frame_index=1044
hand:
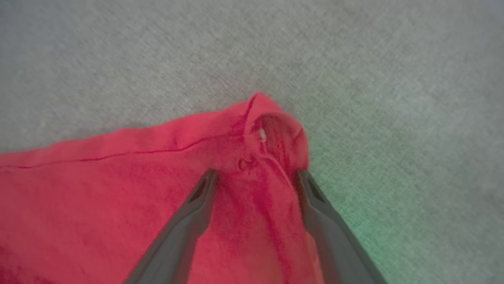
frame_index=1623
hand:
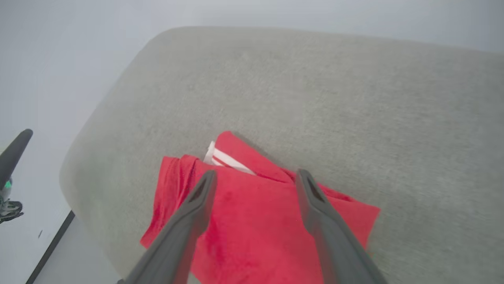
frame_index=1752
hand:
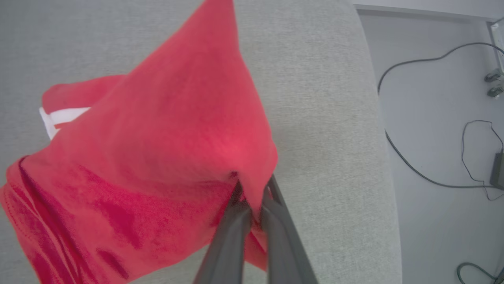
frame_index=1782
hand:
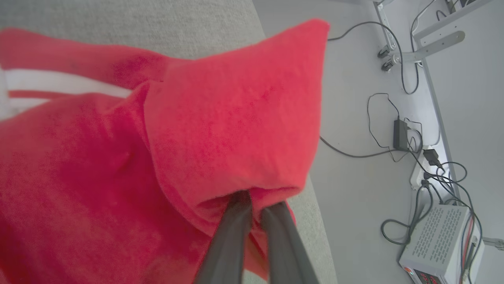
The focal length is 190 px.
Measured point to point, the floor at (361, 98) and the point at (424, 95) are 9.3 inches apart.
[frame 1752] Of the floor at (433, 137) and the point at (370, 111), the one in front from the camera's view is the point at (370, 111).
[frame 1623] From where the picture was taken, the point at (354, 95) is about 9.8 inches away.
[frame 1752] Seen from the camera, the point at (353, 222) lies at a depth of 8.6 inches.
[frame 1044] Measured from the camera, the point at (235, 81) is 4.2 inches away.
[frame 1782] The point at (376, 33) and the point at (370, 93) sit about 6.5 inches from each other.
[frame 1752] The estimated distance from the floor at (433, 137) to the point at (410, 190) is 8.8 inches.
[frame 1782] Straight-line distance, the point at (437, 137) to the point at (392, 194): 9.0 inches.
